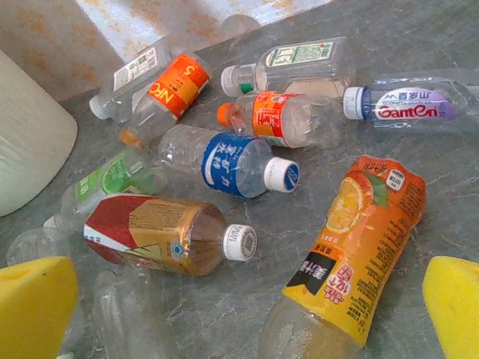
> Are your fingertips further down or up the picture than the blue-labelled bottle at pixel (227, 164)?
down
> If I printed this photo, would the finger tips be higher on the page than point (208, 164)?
no
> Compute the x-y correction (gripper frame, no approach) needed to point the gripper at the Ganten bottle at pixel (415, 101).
right by 14.0 cm, then down by 2.6 cm
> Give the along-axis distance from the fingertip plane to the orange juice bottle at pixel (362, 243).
11.4 cm
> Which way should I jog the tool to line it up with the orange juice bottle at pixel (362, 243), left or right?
right
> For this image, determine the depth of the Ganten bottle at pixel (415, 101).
29.3 cm
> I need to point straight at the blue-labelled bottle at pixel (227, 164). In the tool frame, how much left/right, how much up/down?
left by 2.0 cm, then down by 9.2 cm
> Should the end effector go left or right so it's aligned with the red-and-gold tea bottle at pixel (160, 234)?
left
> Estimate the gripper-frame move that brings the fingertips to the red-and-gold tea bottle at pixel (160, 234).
left by 7.9 cm, then down by 13.8 cm, then forward by 17.5 cm
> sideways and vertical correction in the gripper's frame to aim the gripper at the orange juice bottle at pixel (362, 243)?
right by 7.6 cm, then down by 9.3 cm
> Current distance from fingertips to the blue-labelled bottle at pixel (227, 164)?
23.9 cm
